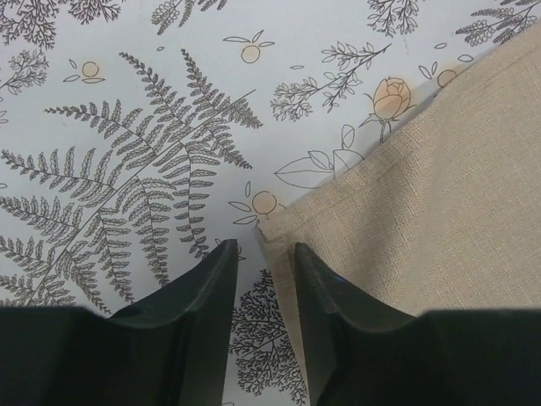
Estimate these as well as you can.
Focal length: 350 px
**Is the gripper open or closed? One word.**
Open

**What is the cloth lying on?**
The cloth is lying on a white surface printed with ferns, leaves and flowers.

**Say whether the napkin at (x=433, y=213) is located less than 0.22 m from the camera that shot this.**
yes

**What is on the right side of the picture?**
It is a piece of plain beige woven cloth.

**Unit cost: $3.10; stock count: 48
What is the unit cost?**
The unit cost is $3.10.

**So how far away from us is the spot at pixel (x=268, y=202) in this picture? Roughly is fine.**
around 0.15 m

